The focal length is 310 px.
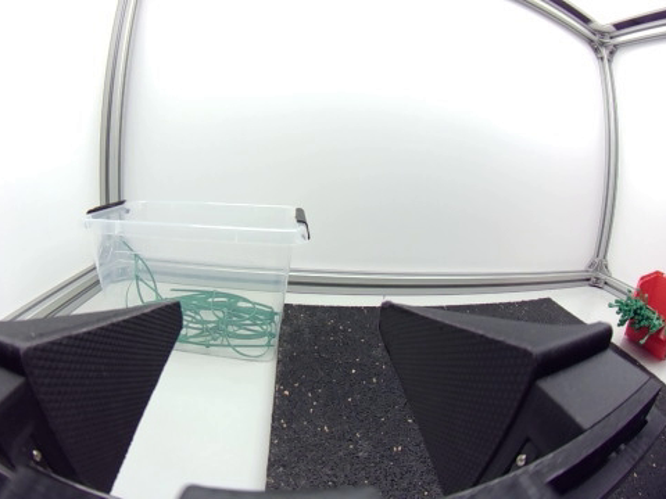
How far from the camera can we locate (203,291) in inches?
13.17

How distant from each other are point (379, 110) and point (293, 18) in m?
0.261

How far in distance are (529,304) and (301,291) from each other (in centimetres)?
49.0

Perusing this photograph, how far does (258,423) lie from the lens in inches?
10.73

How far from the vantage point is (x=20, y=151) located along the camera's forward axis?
259mm

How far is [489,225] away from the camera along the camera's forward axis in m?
0.682

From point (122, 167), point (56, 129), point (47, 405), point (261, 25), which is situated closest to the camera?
point (47, 405)

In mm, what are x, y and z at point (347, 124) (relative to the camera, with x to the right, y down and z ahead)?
(34, -245, 584)

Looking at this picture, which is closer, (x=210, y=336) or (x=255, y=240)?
(x=255, y=240)

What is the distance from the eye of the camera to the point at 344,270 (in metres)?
0.649

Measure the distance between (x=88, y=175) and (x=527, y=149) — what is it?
98.1 centimetres

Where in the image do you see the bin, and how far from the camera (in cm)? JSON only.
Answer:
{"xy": [196, 270], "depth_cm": 32.4}

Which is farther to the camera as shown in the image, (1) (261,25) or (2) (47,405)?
(1) (261,25)

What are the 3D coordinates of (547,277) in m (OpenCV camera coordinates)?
(0.581, 0.086, 0.702)

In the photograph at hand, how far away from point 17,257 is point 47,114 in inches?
9.12

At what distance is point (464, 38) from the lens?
558 millimetres

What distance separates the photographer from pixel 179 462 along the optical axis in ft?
0.664

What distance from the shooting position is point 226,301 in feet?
1.122
